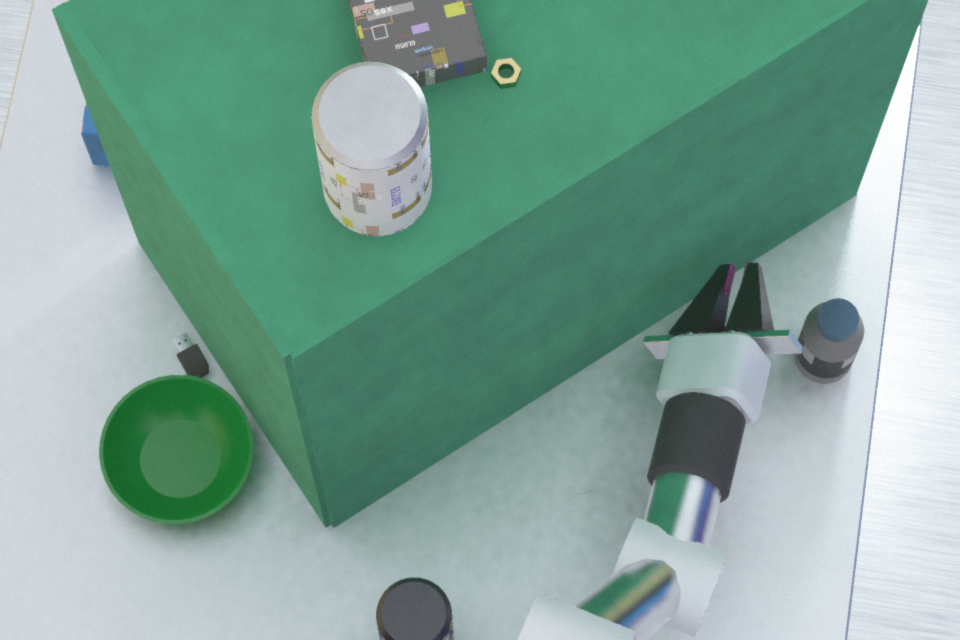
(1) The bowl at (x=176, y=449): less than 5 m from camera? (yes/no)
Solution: yes
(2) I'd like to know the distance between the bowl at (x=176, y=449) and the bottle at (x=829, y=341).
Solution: around 0.5 m
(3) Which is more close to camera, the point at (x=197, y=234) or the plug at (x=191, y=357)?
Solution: the point at (x=197, y=234)
